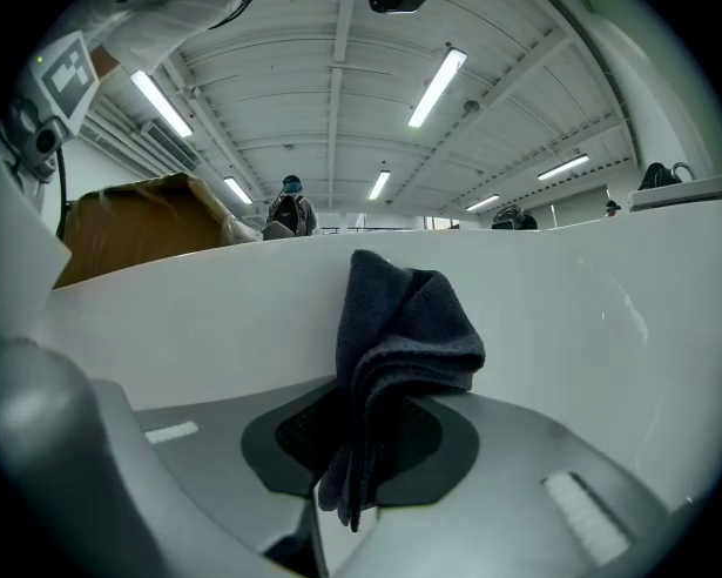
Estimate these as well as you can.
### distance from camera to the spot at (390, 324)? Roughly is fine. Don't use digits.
Ninety-four millimetres

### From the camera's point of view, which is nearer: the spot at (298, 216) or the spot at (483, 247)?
The spot at (483, 247)

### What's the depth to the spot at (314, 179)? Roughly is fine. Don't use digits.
Three thousand five hundred ninety-six millimetres

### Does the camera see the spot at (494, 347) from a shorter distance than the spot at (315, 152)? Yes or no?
Yes

